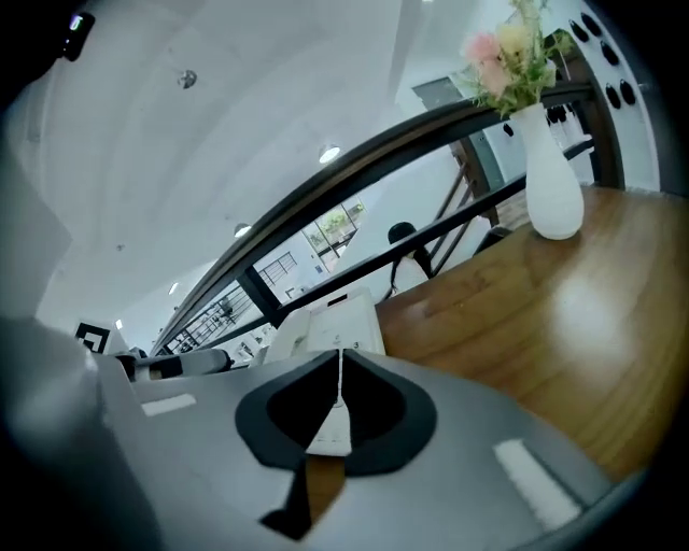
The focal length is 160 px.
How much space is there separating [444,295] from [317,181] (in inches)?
16.10

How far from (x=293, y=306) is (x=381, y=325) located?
0.337 meters

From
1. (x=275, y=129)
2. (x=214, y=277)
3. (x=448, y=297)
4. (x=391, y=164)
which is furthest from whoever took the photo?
(x=275, y=129)

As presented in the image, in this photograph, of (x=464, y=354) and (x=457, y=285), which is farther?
(x=457, y=285)

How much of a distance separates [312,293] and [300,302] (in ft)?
0.197

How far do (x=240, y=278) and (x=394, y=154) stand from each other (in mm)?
626

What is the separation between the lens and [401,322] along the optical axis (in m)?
0.320

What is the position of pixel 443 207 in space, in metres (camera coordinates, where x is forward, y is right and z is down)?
(1.695, 1.209, -0.792)

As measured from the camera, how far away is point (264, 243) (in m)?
0.481

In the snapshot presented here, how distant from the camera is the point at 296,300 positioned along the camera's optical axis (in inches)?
21.64

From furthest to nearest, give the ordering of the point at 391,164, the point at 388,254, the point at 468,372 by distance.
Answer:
the point at 388,254, the point at 391,164, the point at 468,372

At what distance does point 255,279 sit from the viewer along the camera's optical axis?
0.538 metres

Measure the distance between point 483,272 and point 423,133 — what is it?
0.363 meters

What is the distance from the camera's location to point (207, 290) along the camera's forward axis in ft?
1.935

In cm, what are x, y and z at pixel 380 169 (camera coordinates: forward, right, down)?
(37.3, 9.9, -26.7)

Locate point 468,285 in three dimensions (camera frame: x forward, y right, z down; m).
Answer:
(0.279, 0.254, 0.025)

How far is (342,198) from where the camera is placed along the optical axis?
0.420 metres

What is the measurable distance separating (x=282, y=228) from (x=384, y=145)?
1.169ft

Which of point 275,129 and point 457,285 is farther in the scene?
point 275,129

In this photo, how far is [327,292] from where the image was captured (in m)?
0.523

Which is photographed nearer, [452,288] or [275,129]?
[452,288]

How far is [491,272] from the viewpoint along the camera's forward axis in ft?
0.862

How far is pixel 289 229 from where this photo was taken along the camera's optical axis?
46.1 centimetres
